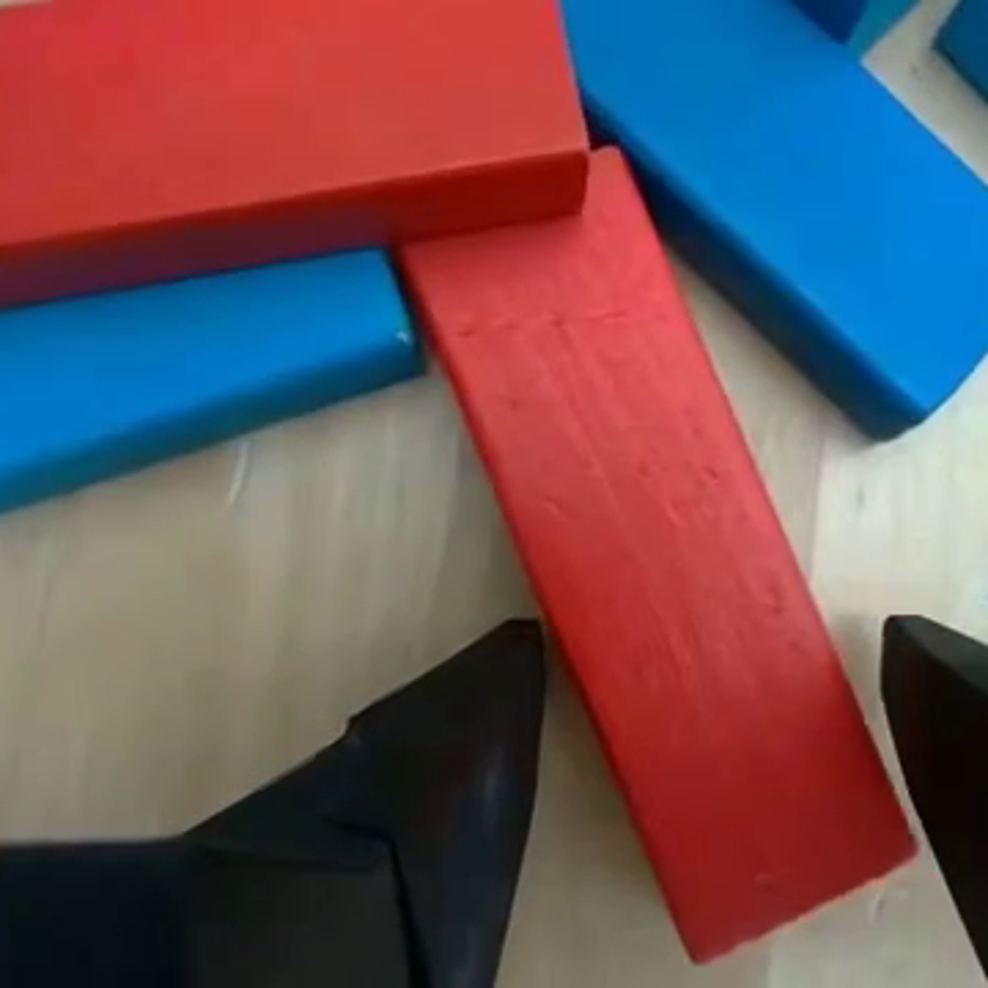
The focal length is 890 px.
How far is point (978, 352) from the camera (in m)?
0.11
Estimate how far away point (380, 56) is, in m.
0.09
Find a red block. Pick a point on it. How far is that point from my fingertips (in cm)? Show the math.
Where the fingertips would meet: at (711, 650), depth ≈ 10.9 cm
Red block: at (665, 646), depth ≈ 9.9 cm
Forward = object depth - fingertip depth = 9.9 - 10.9 = -1.0 cm
Right of the fingertips ≈ -0.6 cm
Down from the fingertips ≈ -0.2 cm
Distance = sqrt(forward^2 + right^2 + down^2) = sqrt((-1.0)^2 + (-0.6)^2 + (-0.2)^2) = 1.2 cm
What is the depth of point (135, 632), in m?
0.11
